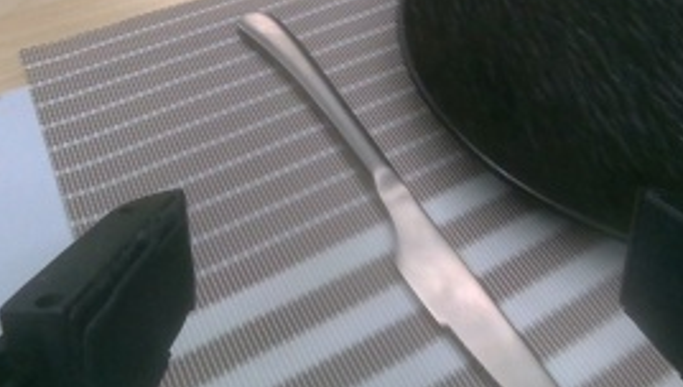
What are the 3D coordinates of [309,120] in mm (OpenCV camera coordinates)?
(-13, -29, 224)

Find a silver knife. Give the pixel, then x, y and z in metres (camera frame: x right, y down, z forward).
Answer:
(426, 253), at (0.029, 0.020, 0.190)

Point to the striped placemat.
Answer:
(235, 146)

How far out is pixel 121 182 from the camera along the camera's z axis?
0.21 m

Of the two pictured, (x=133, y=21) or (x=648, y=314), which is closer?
(x=648, y=314)

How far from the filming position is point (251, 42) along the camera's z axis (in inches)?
9.80

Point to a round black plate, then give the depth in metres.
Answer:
[656,57], 0.235 metres

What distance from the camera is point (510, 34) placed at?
239mm

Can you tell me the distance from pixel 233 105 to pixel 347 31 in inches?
2.60

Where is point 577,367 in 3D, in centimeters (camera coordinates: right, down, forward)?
(7.4, 5.4, 17.1)

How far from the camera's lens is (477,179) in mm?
209

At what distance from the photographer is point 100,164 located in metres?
0.21

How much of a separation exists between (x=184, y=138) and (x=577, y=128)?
15.2 centimetres

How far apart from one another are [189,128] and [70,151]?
1.79 inches

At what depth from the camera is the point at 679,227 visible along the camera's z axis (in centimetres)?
8.3

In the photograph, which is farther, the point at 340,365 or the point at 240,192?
the point at 240,192

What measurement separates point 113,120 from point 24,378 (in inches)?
6.87

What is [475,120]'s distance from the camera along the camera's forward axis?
200mm

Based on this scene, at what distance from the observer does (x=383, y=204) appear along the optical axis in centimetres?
20.1
